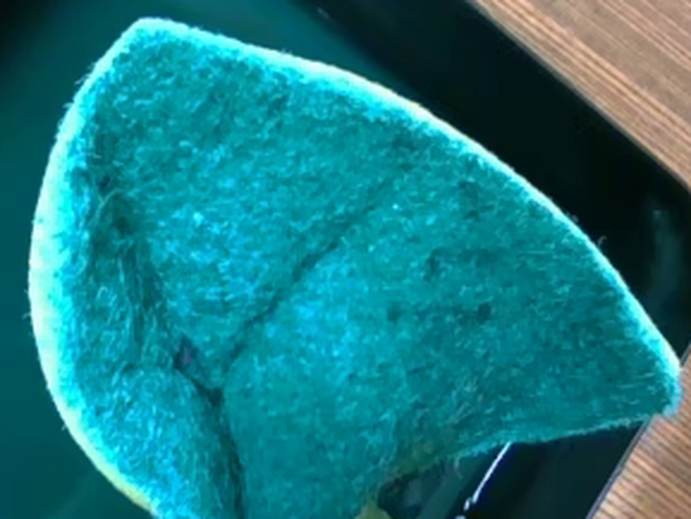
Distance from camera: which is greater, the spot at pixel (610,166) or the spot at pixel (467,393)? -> the spot at pixel (610,166)
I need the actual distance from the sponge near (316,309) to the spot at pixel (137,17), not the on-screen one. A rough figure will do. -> 141 mm
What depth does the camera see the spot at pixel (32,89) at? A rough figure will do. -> 190 mm
